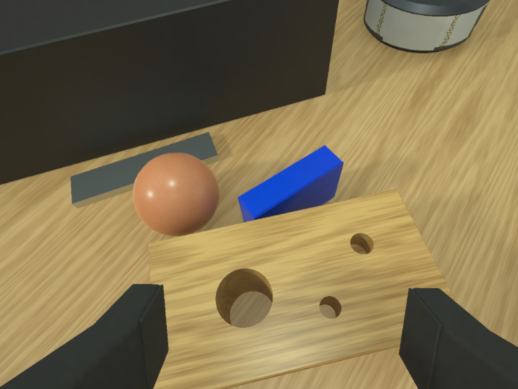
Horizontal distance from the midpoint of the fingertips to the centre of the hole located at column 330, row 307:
1.9cm
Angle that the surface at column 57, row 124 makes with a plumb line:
0 deg
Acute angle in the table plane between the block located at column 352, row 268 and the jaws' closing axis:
13 deg
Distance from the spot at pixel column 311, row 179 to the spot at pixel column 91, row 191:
13.1cm
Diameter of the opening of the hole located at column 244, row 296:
2.2cm
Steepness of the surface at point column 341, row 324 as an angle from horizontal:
0 deg
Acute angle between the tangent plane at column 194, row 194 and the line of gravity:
40 deg
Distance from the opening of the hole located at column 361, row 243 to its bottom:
1.2cm
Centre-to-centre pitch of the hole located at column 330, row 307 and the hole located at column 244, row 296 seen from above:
3.2cm
